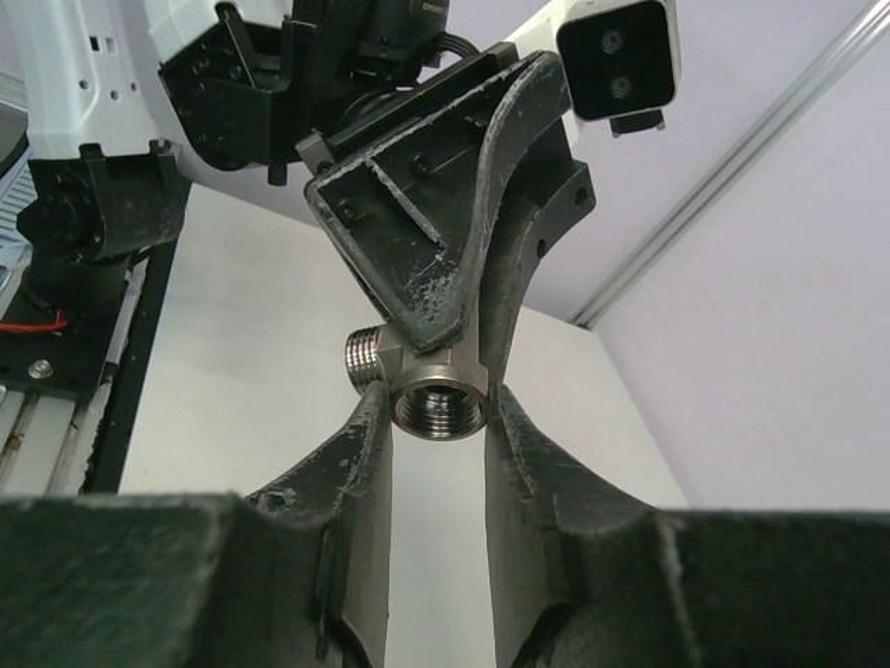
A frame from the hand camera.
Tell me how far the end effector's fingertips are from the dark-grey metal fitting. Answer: about 1.0 centimetres
